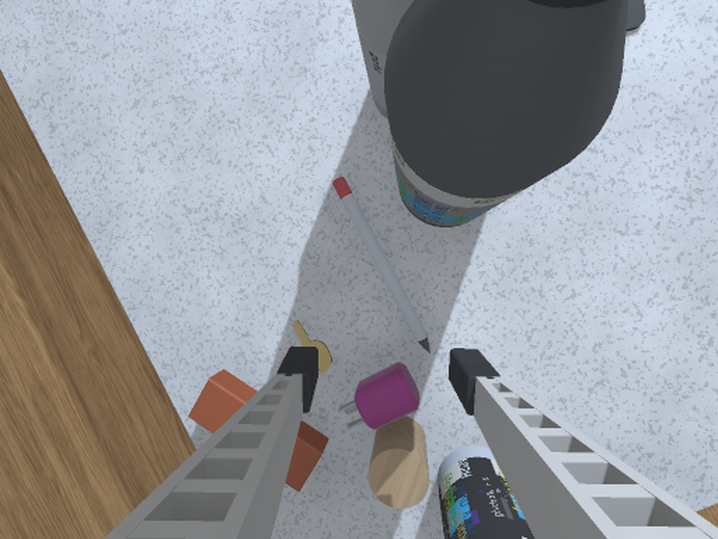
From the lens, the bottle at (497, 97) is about 8.0 cm away.
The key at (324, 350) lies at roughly 26.1 cm from the camera.
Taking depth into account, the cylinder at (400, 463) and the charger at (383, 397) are 3.8 cm apart.
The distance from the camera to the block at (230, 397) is 25.1 cm.
